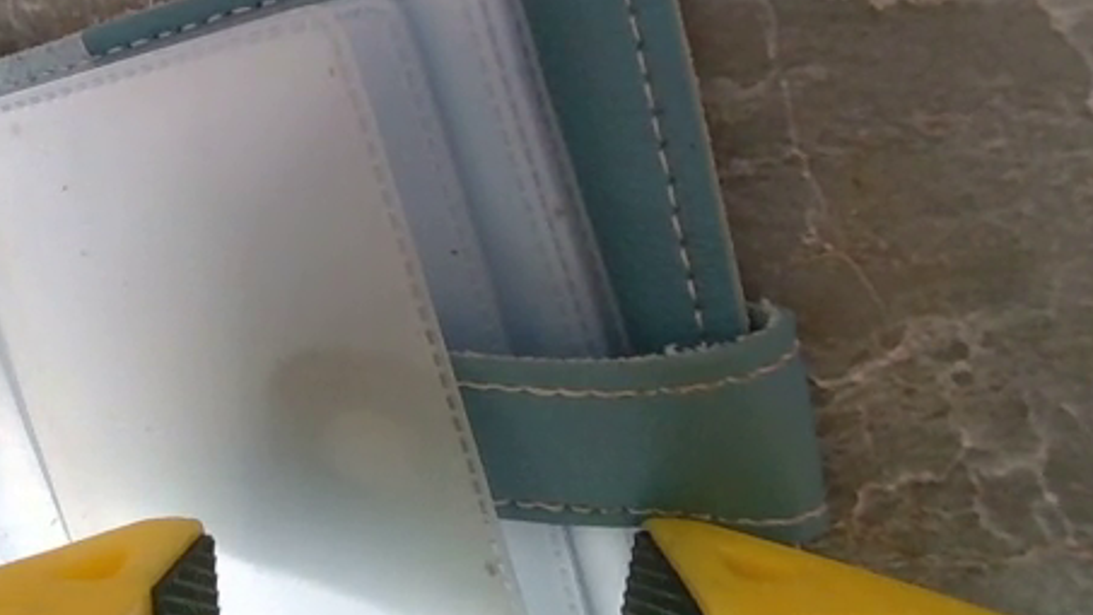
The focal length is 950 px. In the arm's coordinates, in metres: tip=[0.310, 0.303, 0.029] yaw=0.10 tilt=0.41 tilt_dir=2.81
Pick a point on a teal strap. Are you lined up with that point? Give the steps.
Teal strap: at (640, 442)
Spot straight below the gripper: (423, 559)
Offset right in the image ≈ 0.020 m
Offset up in the image ≈ 0.017 m
Image right, in the arm's axes = (cos(yaw), sin(yaw)) = (cos(0.10), sin(0.10)) = (0.995, 0.100)
Image up, in the arm's axes = (-sin(yaw), cos(yaw)) = (-0.100, 0.995)
Move = offset right × image right + offset up × image up = 0.020 × (0.995, 0.100) + 0.017 × (-0.100, 0.995) = (0.018, 0.019) m
Target = tip + move = (0.310, 0.303) + (0.018, 0.019) = (0.328, 0.322) m
Distance to move = √(0.018² + 0.019²) = 0.026 m
Lined up (within 0.02 m)? 0.026 ≥ 0.02, so no
